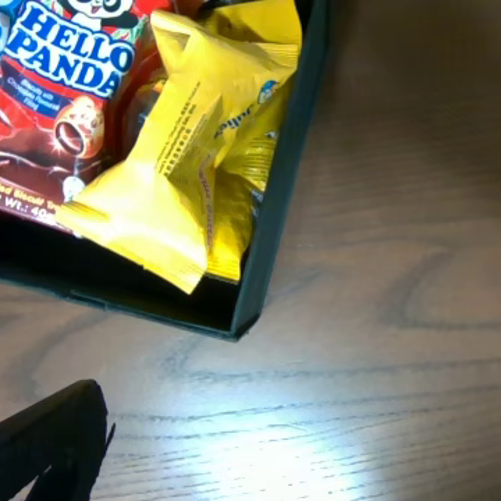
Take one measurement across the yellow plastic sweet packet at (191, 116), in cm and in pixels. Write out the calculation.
Actual span ≈ 10.3 cm
Opposite edges: (125, 254), (228, 39)
Span in pixels = √((228 − 125)² + (254 − 39)²) = 238 px
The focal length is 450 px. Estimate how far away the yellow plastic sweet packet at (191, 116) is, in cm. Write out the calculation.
Depth = focal length × actual span ÷ span in pixels = 450 × 10.3 ÷ 238 = 19.5 cm
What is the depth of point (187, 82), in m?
0.181
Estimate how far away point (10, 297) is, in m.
0.282
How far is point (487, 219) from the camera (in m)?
0.285
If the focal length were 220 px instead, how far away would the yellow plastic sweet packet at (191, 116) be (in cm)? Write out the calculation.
Depth = focal length × actual span ÷ span in pixels = 220 × 10.3 ÷ 238 = 9.5 cm
